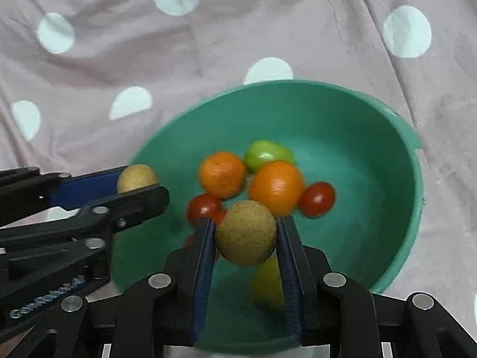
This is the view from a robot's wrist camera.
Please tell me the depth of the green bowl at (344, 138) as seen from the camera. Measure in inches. ~9.2 inches
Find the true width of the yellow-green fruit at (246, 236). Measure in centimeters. ~2.3 centimeters
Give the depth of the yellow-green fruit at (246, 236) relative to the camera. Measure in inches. ~4.2 inches
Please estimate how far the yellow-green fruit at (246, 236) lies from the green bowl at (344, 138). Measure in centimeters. ~15.6 centimeters
